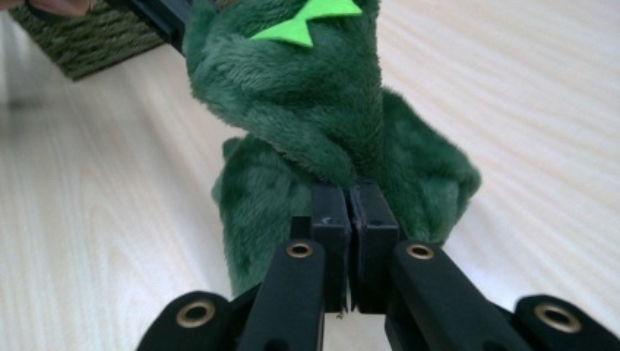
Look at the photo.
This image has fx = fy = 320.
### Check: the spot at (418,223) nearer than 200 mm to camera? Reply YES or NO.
YES

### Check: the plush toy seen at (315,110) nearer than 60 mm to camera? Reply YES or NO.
NO

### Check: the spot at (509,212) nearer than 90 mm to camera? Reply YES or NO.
NO

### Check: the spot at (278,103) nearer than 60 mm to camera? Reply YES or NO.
NO

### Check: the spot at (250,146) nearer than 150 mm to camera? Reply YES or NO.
YES

